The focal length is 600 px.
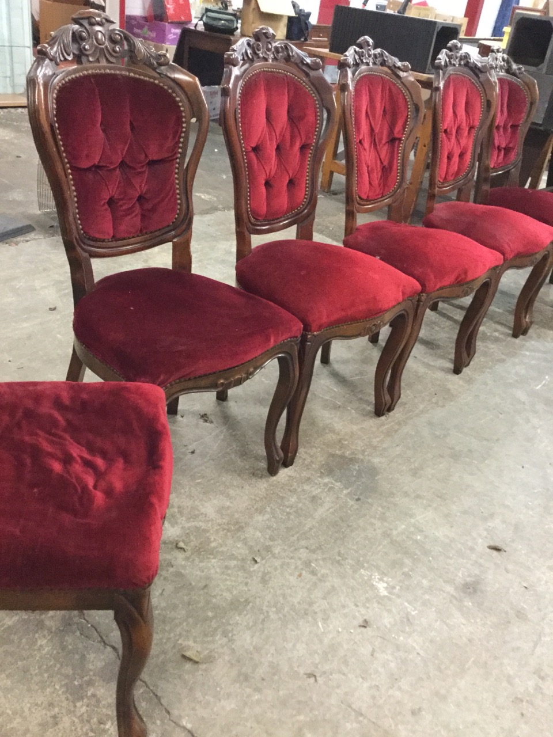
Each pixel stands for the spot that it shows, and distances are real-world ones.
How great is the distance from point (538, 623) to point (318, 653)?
53cm

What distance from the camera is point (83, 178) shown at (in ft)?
4.58

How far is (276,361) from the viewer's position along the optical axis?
7.18ft

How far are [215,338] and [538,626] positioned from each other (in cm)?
98

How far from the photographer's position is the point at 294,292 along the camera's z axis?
1558mm

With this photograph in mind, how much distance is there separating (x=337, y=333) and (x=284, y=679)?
0.83 m

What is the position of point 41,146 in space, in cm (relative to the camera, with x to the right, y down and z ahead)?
(-51, -48, 130)

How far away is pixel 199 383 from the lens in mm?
1276

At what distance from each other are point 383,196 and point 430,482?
3.40 ft

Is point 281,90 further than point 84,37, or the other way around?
point 281,90

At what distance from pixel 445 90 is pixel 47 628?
2133 millimetres

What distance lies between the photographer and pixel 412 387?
2178mm

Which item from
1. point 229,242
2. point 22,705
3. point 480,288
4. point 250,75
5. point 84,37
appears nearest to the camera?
point 22,705

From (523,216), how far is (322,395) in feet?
3.81

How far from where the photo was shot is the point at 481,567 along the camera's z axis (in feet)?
4.90

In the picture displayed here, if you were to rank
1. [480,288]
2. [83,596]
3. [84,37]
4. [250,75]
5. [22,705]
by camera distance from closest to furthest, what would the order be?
[83,596]
[22,705]
[84,37]
[250,75]
[480,288]

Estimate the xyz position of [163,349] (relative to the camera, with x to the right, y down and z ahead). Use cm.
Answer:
(-23, -4, 124)

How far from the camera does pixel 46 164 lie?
1.32 m

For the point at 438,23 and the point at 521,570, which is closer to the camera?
the point at 521,570

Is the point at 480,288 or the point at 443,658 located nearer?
the point at 443,658

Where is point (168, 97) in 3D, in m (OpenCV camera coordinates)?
(-0.27, -0.67, 1.48)

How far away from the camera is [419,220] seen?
384 cm

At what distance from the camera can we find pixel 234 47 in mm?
1596
